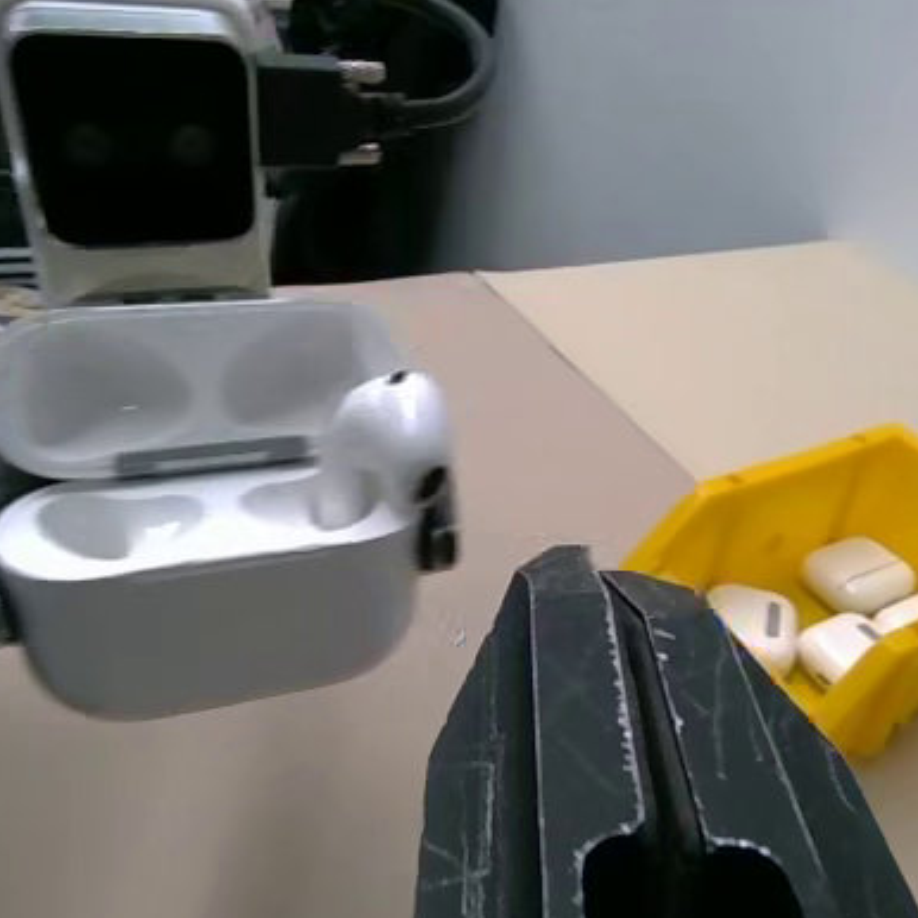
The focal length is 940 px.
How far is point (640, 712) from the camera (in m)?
0.07
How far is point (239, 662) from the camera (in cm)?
12.2
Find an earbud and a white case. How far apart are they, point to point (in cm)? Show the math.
Earbud: pixel (386, 438), depth ≈ 11.6 cm
White case: pixel (170, 590), depth ≈ 11.1 cm
Difference across the image ≈ 3.1 cm
Depth difference = 11.6 − 11.1 = 0.5 cm
Total distance = √(difference across the image² + depth difference²) = √(3.1² + 0.5²) = 3.1 cm
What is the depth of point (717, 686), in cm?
7.0
